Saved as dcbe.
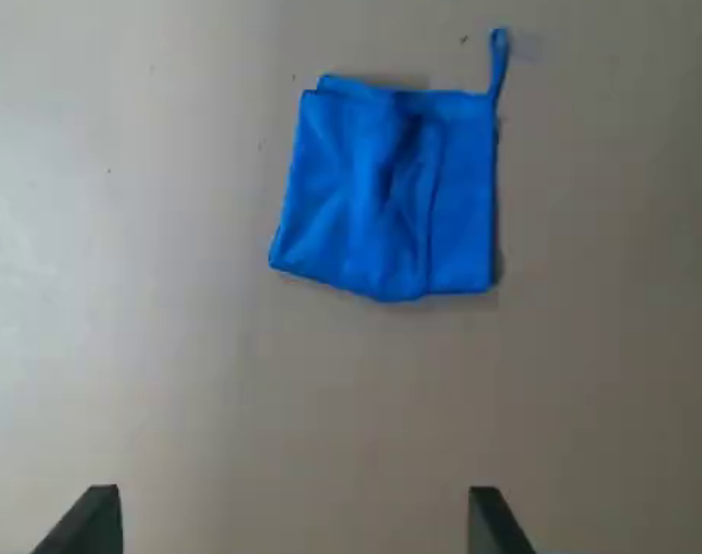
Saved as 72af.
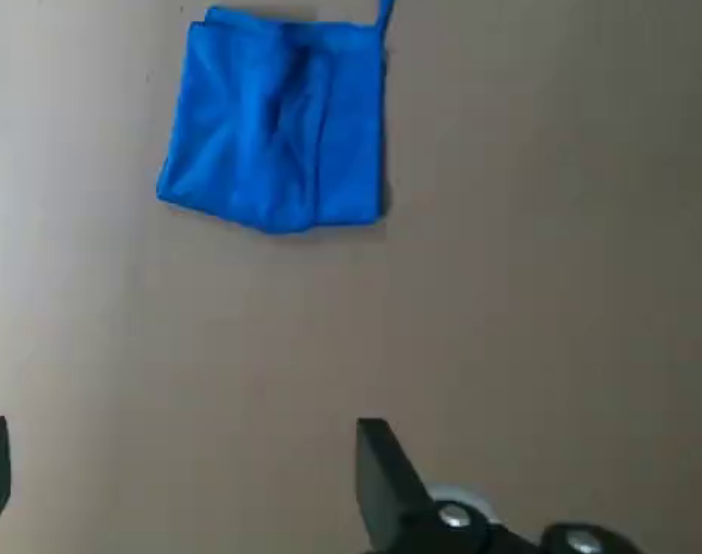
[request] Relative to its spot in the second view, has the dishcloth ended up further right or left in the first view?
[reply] right
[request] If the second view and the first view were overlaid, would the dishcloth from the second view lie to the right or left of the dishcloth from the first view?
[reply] left
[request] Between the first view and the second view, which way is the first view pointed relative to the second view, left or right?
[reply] left
